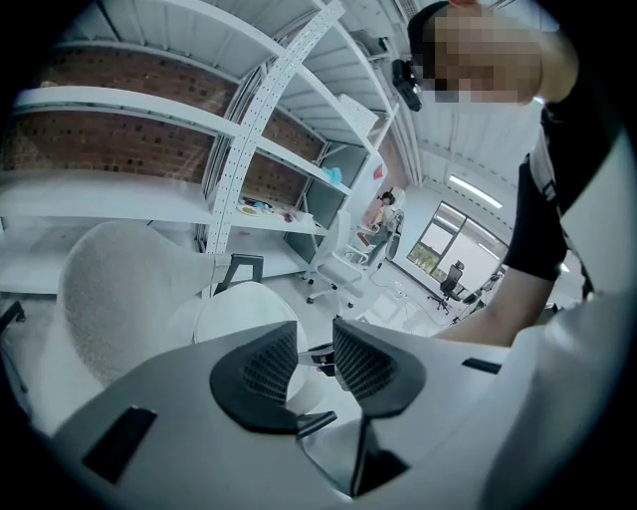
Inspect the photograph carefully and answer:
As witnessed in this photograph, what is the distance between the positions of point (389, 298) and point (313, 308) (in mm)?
1697

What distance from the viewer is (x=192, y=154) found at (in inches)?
32.01

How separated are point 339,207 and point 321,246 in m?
0.42

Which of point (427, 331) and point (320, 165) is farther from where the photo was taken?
point (427, 331)

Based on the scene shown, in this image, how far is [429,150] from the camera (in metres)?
2.28

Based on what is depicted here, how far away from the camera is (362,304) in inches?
72.14

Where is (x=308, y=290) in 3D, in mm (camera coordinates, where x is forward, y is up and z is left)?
(1496, -410, 79)

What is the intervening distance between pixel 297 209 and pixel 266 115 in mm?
1083

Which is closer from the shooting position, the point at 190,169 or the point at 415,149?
the point at 190,169

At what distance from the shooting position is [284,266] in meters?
1.33

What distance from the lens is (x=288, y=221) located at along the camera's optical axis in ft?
3.45

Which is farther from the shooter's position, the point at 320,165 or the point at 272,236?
the point at 272,236

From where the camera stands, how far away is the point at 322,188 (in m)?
1.53

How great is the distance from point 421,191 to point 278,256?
194.54 inches

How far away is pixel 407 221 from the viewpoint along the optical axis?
4.36 metres

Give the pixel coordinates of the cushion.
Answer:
[244, 310]

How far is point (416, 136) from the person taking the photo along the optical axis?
2.33 m

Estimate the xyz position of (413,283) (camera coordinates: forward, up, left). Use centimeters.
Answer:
(388.0, -97.2, -285.7)
